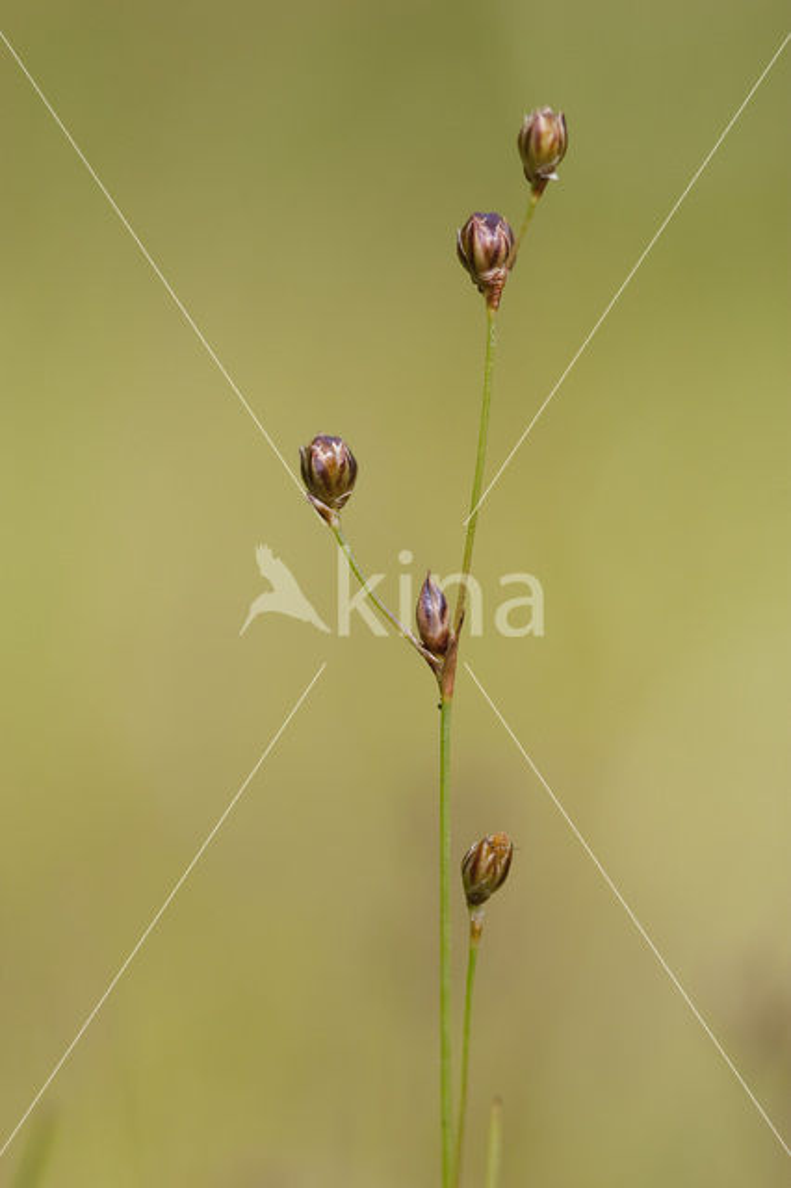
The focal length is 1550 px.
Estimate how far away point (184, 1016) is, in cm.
12.8
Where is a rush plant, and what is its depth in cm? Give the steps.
Location: (442, 628)
Edges: (442, 1185), (539, 108)
Size in the image = √((539 - 442)² + (1185 - 108)²) = 1081 px
True size ≈ 6.3 cm
Distance from the camera = focal length · true size / size in the image = 1550 · 6.3 / 1081 = 9.0 cm
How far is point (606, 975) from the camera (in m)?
0.133
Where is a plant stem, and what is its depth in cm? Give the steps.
Location: (448, 780)
Edges: (448, 1181), (492, 312)
Size in the image = √((492 - 448)² + (1181 - 312)²) = 870 px
True size ≈ 4.4 cm
Distance from the camera = focal length · true size / size in the image = 1550 · 4.4 / 870 = 7.8 cm
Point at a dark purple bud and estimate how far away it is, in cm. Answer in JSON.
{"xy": [433, 617], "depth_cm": 8.5}
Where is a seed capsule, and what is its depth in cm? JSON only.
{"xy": [487, 253], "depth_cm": 9.1}
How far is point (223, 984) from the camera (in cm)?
13.2
